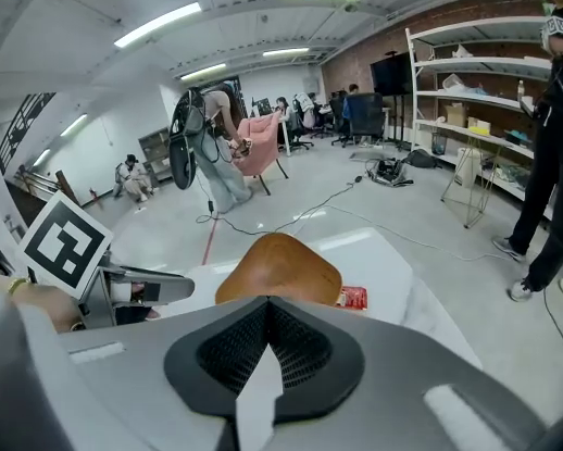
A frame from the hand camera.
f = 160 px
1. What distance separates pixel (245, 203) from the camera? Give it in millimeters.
1736mm
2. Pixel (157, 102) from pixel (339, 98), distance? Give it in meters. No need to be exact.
4.04m
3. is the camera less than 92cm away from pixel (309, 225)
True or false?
false
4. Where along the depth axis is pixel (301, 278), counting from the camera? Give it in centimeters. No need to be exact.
37cm
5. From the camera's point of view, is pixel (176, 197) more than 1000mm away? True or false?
true
